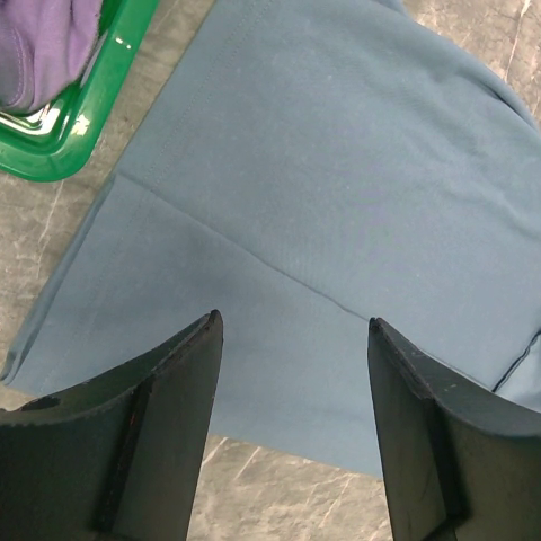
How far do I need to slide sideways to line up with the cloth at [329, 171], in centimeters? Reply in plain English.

Measured left/right from the fingertips, the cloth at [329, 171] sits 1.6 cm to the right.

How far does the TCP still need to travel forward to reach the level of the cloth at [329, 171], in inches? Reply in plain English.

In the pointing direction, the distance still to close between the jaws and the cloth at [329, 171] is 6.5 in.

